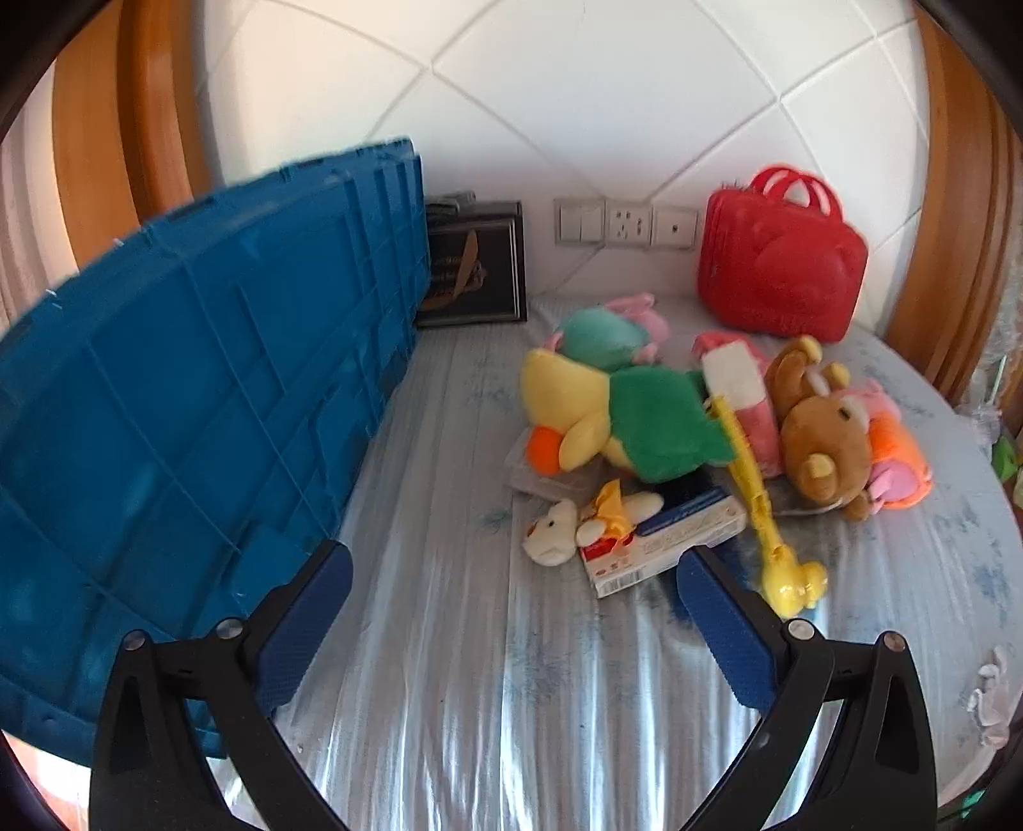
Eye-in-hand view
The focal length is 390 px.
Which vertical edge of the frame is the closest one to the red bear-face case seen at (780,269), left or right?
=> right
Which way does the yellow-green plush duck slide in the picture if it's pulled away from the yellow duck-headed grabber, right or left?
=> left
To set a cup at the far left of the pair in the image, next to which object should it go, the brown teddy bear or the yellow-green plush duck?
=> the yellow-green plush duck
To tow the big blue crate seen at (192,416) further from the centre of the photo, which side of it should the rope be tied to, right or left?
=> left
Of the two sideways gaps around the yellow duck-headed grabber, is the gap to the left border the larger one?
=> yes
